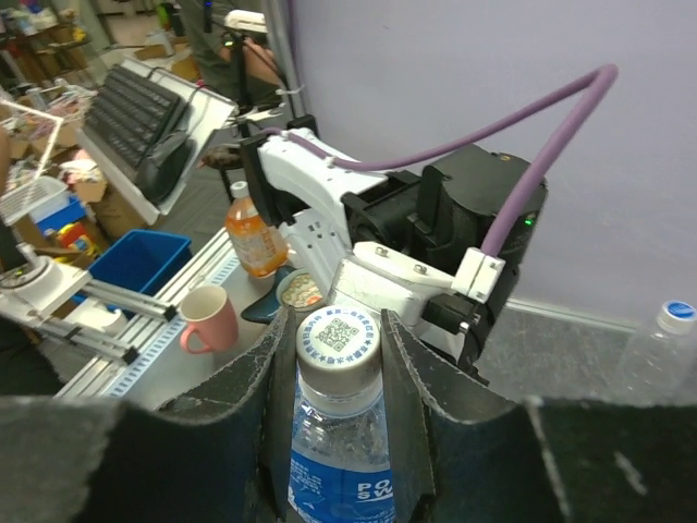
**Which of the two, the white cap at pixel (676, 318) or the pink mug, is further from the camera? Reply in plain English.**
Between the white cap at pixel (676, 318) and the pink mug, the more distant from the lens is the pink mug.

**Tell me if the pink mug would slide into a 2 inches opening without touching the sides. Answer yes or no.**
no

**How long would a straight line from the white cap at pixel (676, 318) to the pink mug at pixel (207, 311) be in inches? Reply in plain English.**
The straight-line distance between the white cap at pixel (676, 318) and the pink mug at pixel (207, 311) is 26.3 inches.

